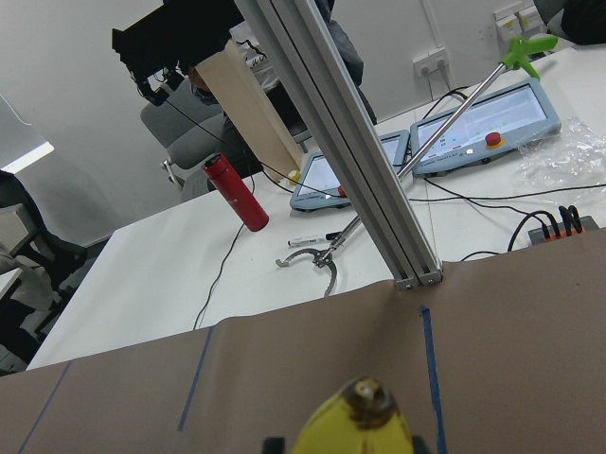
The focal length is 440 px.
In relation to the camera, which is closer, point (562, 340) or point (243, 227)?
point (562, 340)

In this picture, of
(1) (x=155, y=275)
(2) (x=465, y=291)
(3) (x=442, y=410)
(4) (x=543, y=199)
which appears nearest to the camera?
(3) (x=442, y=410)

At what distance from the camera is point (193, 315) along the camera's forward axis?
1039 millimetres

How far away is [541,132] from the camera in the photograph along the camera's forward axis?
0.854 meters

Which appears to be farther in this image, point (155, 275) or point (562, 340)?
point (155, 275)

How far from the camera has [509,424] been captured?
454mm

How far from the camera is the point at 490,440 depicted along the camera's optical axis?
451 millimetres

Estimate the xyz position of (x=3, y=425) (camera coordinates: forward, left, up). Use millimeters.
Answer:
(915, 634, -421)

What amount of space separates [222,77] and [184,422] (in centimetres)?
81.9

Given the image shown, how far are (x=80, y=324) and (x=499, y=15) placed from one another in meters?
2.251

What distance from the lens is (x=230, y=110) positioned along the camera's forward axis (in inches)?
46.35

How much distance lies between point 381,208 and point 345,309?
206 millimetres

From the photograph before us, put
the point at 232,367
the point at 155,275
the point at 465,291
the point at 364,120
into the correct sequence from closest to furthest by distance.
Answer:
the point at 364,120, the point at 465,291, the point at 232,367, the point at 155,275

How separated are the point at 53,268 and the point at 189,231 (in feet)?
5.656

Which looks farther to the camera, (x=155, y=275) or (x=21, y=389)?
(x=155, y=275)

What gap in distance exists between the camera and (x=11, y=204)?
257.8 centimetres

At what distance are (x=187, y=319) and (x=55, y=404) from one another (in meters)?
0.307

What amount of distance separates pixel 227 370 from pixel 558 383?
0.470 metres

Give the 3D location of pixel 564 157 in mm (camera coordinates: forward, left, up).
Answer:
(800, -477, 125)

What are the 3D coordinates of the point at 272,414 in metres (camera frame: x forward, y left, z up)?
(0.607, 0.044, -0.263)

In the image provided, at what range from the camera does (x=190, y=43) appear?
1067mm

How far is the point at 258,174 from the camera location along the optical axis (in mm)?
1406

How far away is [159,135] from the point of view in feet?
8.143
